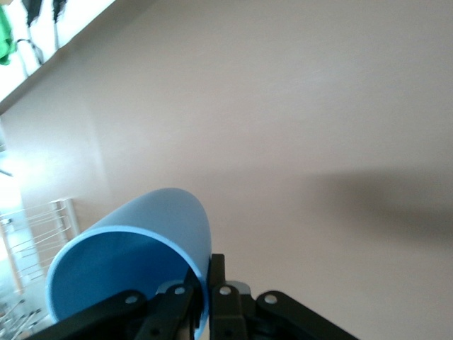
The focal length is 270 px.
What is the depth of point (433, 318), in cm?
30.9
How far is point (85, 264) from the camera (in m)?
0.165
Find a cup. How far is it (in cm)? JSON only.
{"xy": [142, 248], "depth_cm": 20.9}
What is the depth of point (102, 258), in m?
0.179
